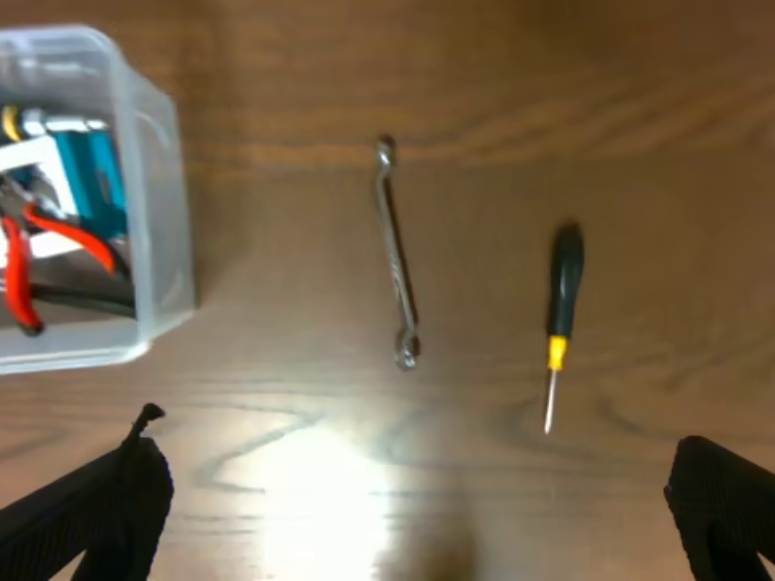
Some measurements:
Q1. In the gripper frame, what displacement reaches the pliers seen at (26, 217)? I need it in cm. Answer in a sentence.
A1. The hand-frame displacement from the fingertips to the pliers seen at (26, 217) is 26.0 centimeters left, 2.9 centimeters down and 26.0 centimeters forward.

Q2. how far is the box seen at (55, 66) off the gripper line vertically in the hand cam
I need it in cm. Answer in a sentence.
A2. In the wrist view, the vertical jog that puts the tool tip in line with the box is 6.3 centimeters up.

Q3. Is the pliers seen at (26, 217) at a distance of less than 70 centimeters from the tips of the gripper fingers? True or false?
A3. True.

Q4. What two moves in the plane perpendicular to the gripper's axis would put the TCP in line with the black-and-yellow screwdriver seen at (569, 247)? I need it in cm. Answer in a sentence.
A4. The alignment correction needed for the black-and-yellow screwdriver seen at (569, 247) in the tool frame is 10.8 centimeters right and 5.8 centimeters down.

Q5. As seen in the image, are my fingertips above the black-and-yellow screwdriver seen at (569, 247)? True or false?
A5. False.

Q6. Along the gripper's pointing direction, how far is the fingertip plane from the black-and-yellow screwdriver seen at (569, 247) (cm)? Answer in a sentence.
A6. The black-and-yellow screwdriver seen at (569, 247) lies ahead of the gripper tips, along the gripper axis, by 28.2 centimeters.

